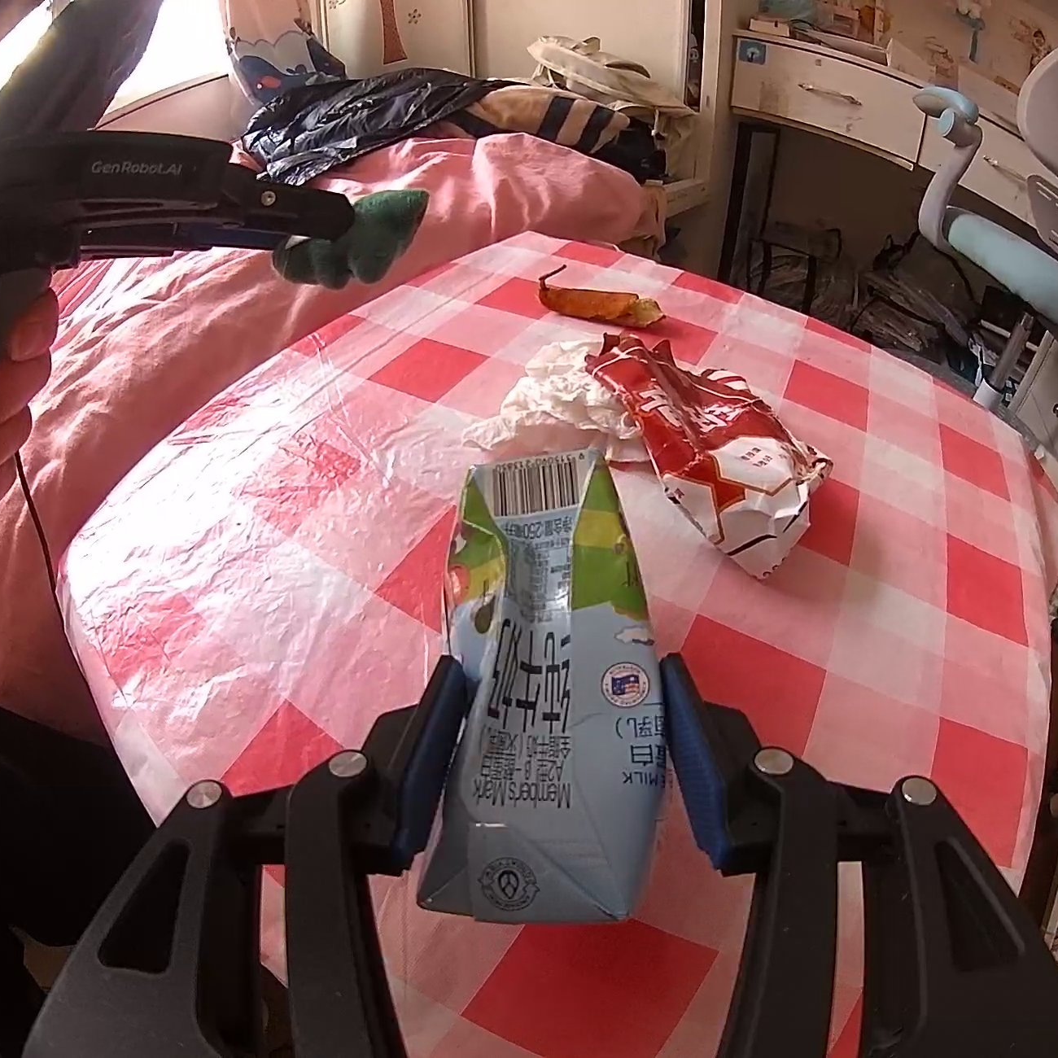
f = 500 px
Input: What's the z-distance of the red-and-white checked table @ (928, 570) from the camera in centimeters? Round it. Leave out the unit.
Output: 19
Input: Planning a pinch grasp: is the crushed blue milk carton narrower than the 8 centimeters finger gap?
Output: yes
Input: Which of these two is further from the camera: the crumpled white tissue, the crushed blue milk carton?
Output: crumpled white tissue
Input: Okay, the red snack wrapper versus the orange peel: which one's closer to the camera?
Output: red snack wrapper
